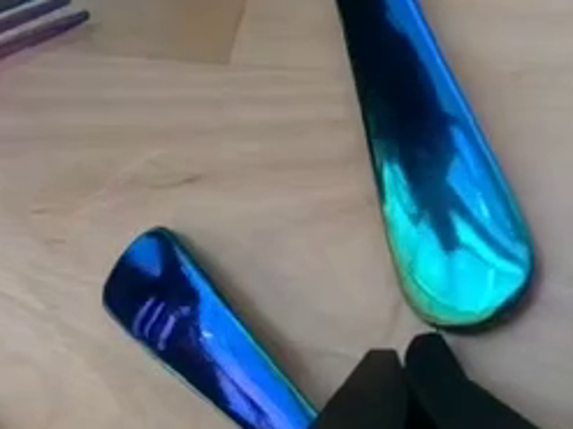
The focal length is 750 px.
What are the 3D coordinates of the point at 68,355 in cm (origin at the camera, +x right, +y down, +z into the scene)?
(-4.1, 2.7, 14.3)

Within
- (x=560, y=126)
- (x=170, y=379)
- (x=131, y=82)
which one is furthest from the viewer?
(x=131, y=82)

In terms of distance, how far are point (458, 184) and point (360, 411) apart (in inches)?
1.68

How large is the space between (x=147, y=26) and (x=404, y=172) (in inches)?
2.72

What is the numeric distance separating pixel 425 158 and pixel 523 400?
3.8 cm

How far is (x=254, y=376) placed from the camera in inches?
4.57

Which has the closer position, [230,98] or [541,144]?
[541,144]

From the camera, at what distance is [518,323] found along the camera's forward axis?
0.337 feet

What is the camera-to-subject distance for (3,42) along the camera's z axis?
0.573ft

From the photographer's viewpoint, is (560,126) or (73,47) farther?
(73,47)

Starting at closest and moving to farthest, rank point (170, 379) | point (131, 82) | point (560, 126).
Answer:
1. point (560, 126)
2. point (170, 379)
3. point (131, 82)

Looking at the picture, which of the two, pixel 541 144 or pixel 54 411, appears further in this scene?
pixel 54 411

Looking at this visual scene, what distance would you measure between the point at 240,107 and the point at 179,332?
43 mm

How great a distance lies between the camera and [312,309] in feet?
0.393

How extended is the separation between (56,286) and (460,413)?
0.310ft

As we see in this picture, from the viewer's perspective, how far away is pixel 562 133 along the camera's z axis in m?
0.109

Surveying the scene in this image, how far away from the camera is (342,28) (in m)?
0.135

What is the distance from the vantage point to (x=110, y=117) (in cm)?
15.4

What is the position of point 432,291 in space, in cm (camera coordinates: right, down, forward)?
(2.1, 1.1, 10.7)

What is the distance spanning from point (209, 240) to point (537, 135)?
5.8 centimetres

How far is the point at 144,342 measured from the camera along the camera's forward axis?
128 millimetres

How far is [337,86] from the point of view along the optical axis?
5.21 inches

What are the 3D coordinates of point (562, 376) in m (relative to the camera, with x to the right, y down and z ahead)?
(0.037, 0.022, 0.097)
